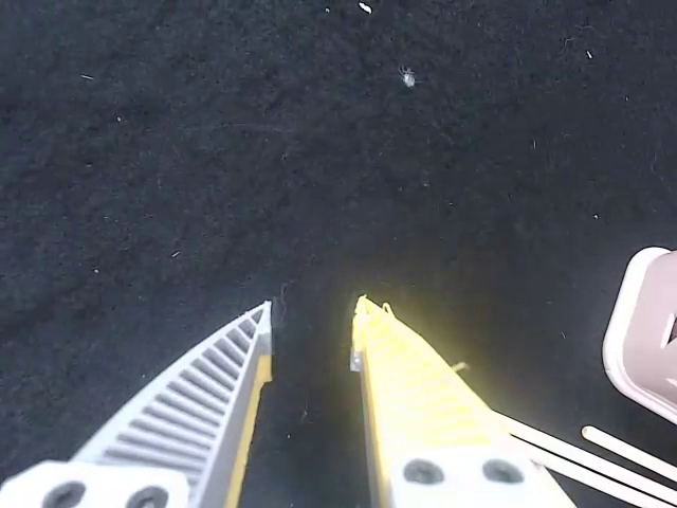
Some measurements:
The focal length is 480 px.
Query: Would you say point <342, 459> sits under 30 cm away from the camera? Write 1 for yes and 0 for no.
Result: 1
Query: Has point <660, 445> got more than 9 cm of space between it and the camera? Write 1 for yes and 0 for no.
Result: 1
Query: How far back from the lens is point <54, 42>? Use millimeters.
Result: It's roughly 182 mm from the lens.
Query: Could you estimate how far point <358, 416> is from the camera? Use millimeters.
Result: 183 mm or so.
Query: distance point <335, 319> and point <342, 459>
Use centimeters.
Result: I'd say 5.2 cm.
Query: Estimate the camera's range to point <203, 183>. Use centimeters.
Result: Around 18.6 cm.
